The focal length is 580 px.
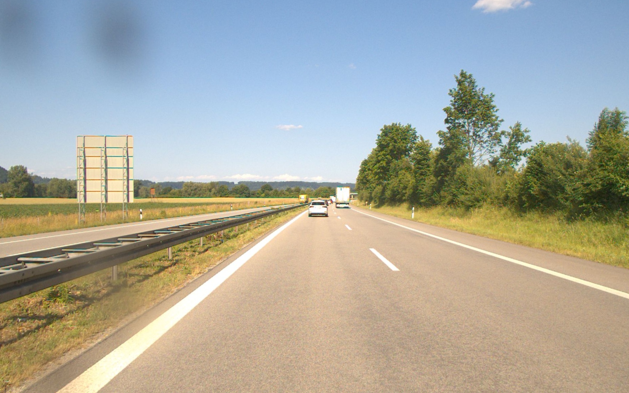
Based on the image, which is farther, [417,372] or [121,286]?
[121,286]

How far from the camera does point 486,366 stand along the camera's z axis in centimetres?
548

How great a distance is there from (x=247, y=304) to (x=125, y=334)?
229 cm

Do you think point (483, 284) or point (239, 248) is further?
point (239, 248)

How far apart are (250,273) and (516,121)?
141 ft

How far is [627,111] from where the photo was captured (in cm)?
3124

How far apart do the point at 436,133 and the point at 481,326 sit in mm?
47217

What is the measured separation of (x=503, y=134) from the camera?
2008 inches

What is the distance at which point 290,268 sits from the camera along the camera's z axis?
13059 mm

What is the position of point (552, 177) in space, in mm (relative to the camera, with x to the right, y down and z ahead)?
(12273, -909, 29672)

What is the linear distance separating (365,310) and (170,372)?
3.59 metres

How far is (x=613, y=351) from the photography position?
19.5 feet

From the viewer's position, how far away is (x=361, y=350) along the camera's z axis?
5894mm

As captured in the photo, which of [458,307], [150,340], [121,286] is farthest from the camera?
[121,286]

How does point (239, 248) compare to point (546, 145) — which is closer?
point (239, 248)

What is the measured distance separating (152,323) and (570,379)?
4772 mm

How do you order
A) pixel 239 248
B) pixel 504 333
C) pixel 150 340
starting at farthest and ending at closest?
pixel 239 248 > pixel 504 333 > pixel 150 340

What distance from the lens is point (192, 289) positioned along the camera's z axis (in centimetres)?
994

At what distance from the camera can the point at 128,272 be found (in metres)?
11.3

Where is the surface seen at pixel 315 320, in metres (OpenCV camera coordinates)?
(0.01, 1.51, 7.45)

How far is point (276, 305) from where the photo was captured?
848 centimetres

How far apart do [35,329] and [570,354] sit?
591cm

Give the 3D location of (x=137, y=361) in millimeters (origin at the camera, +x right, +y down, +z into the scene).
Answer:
(-1665, 1484, 5499)
